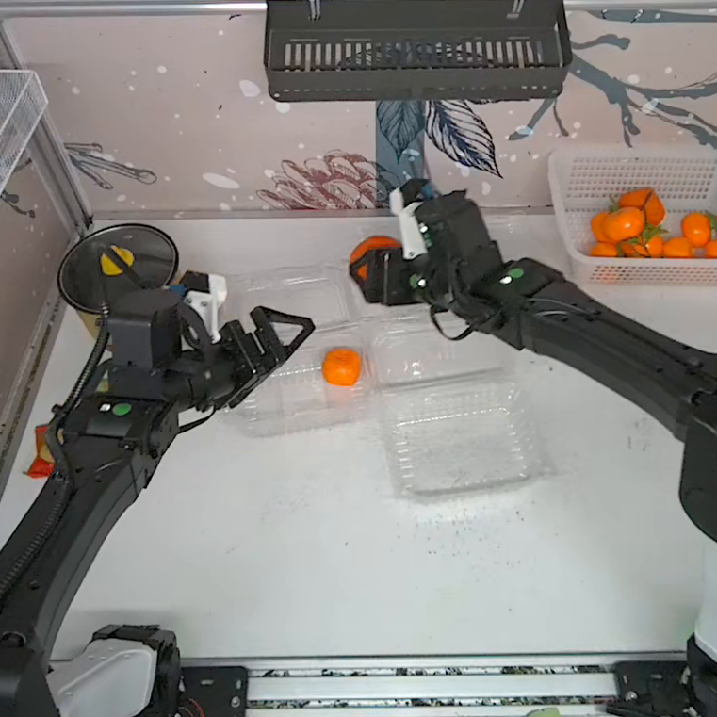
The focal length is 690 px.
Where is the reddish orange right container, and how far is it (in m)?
(648, 201), 1.143 m
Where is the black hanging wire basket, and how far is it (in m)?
(497, 47), 0.956 m
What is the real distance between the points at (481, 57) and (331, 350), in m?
0.51
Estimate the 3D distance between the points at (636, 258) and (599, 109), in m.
0.25
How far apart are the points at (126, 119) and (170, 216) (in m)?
0.20
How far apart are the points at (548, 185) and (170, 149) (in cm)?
64.4
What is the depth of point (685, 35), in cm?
102.6
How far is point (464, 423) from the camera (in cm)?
97.0
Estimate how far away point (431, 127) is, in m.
1.16
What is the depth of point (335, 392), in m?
0.98
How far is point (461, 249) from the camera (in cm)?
68.1
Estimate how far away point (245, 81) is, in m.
1.08
